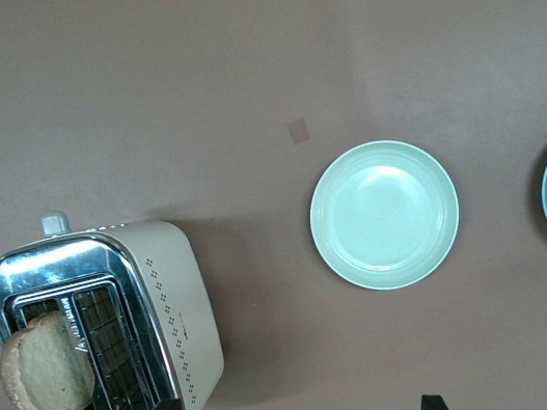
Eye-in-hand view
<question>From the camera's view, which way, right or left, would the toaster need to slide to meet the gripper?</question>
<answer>Right</answer>
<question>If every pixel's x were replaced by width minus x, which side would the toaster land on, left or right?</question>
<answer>Right</answer>
